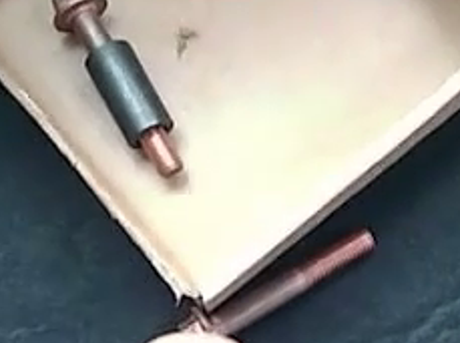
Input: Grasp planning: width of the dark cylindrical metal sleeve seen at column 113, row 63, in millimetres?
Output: about 17mm
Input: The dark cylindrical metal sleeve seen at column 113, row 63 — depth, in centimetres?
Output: about 31.1cm
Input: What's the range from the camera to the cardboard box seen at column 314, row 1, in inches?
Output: about 12.8in
